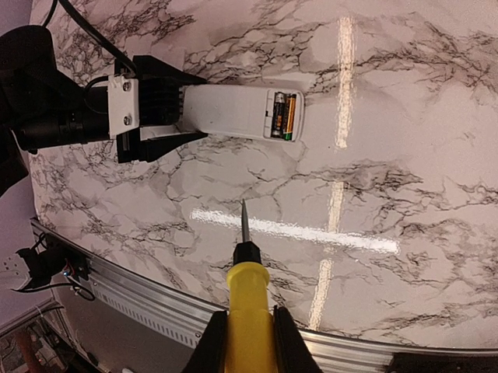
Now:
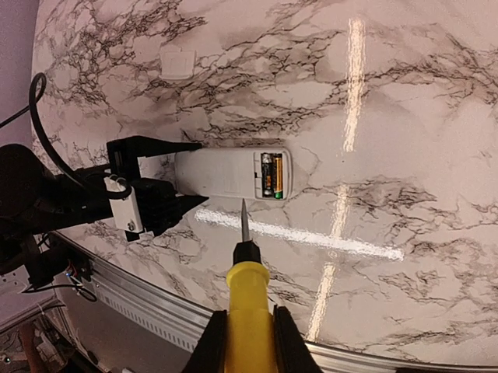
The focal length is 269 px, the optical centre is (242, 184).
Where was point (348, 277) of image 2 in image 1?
[339, 261]
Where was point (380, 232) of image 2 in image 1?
[369, 215]
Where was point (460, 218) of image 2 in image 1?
[447, 199]
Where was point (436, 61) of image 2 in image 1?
[415, 47]
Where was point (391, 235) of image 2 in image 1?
[380, 217]
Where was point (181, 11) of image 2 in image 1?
[171, 10]
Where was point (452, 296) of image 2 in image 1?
[444, 277]
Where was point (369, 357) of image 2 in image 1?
[365, 343]
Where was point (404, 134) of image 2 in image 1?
[387, 118]
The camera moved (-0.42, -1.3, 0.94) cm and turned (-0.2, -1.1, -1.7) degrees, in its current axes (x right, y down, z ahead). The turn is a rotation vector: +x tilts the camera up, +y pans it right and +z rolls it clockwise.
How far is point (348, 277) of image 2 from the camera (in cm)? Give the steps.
Same point in image 1: (339, 261)
Lens distortion: too large to triangulate
Depth ≈ 26.4 cm
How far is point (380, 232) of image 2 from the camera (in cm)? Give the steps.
Same point in image 1: (369, 215)
Lens distortion: too large to triangulate
Depth ≈ 23.9 cm
